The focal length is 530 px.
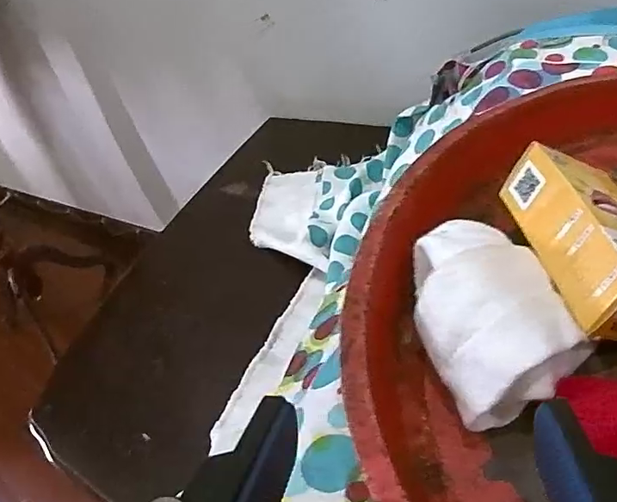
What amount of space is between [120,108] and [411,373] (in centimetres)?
89.1

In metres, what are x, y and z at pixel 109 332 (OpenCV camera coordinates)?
(-0.203, 0.079, 0.502)

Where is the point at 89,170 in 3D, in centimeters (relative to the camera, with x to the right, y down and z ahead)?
(-55.0, -19.5, 122.1)

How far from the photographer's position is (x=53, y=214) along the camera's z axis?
63.28 inches

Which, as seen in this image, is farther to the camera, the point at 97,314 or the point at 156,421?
the point at 97,314

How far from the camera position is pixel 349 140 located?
24.03 inches

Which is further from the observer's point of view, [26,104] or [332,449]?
[26,104]

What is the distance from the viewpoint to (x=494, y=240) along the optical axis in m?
0.194

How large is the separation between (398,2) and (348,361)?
17.03 inches

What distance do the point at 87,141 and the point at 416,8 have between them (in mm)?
879

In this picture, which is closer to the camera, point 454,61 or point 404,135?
point 454,61

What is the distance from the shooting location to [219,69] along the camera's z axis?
2.338 feet

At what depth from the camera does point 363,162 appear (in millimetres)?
569

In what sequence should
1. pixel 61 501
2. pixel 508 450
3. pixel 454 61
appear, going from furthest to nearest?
1. pixel 61 501
2. pixel 454 61
3. pixel 508 450

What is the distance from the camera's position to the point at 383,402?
0.177m

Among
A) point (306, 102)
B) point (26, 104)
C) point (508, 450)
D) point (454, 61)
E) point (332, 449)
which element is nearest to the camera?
point (508, 450)

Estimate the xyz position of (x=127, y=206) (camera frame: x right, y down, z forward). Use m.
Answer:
(-0.441, -0.107, 1.227)

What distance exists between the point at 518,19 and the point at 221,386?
419 millimetres

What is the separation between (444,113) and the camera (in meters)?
0.401

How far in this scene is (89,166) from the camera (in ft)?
3.950

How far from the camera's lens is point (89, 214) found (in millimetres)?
1438

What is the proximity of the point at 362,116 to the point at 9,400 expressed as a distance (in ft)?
3.789

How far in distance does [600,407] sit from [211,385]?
336mm
